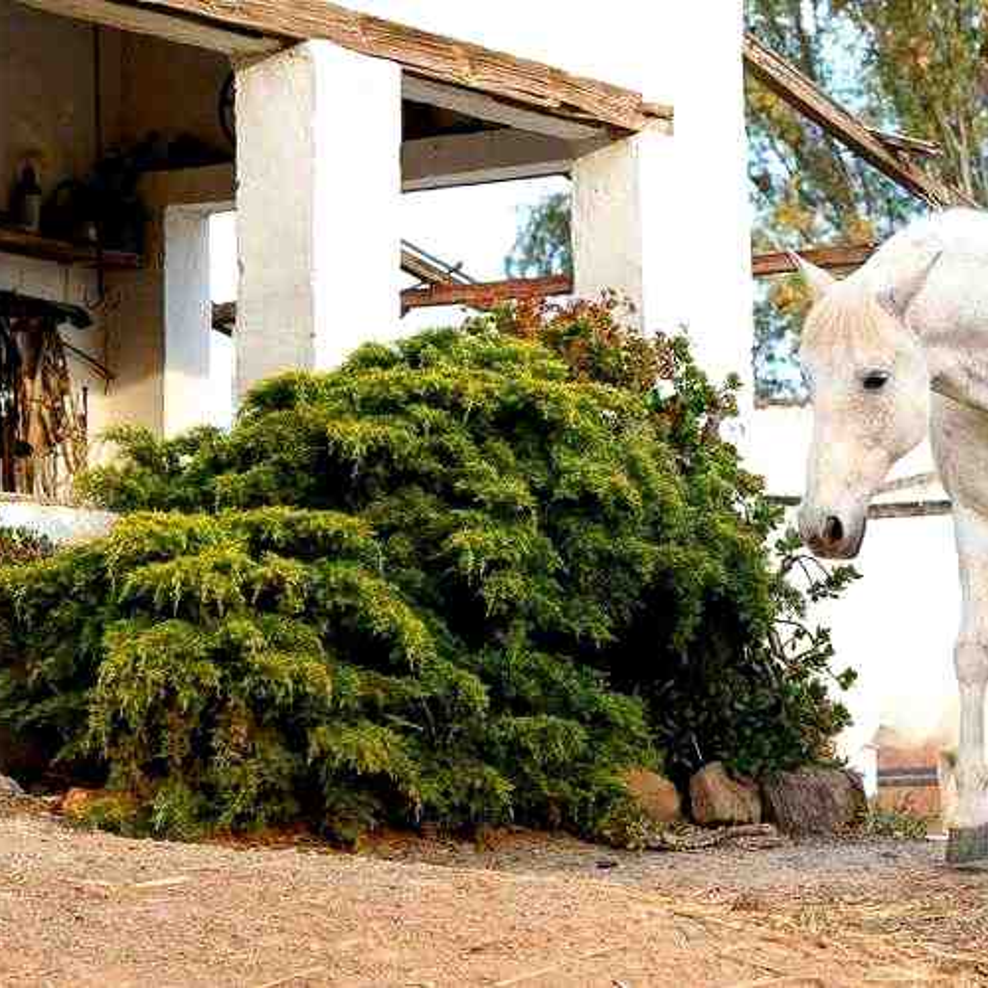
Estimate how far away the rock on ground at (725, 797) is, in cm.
1082.8
